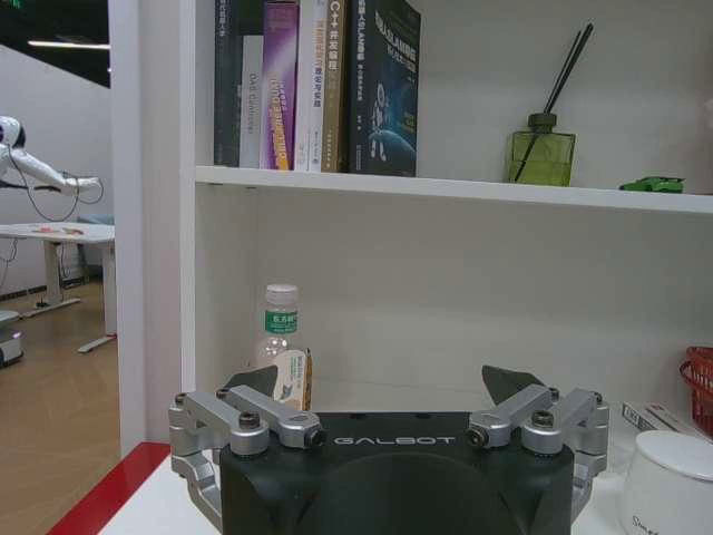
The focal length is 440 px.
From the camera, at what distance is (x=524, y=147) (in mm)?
629

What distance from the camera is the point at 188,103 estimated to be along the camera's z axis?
18.02 inches

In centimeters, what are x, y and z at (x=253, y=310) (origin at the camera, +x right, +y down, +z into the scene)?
(-17.6, 6.0, 73.8)

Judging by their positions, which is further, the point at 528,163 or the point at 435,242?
the point at 435,242

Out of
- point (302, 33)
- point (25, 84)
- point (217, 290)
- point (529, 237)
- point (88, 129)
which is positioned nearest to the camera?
point (302, 33)

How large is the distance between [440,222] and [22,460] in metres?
1.871

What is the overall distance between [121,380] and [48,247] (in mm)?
3535

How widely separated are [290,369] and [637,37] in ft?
2.210

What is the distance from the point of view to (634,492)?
414 mm

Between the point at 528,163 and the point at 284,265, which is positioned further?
the point at 284,265

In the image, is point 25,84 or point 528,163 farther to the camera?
point 25,84

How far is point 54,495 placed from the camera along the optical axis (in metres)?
1.481

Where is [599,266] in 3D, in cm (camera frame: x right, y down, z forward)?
(37.8, -1.2, 68.5)

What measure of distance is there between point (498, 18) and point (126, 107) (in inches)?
23.51

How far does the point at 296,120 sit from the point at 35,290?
15.435 ft

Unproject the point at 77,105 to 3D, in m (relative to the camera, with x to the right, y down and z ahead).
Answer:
(-2.842, -1.715, 4.414)

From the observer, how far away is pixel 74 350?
276.4cm

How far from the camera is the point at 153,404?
0.797m

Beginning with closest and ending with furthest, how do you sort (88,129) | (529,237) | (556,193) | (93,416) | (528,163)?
(556,193), (528,163), (529,237), (93,416), (88,129)

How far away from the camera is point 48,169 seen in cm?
232.5

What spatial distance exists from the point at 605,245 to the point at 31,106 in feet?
15.887

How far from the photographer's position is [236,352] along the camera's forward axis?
664 millimetres

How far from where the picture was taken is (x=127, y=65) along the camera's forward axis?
70.1 centimetres
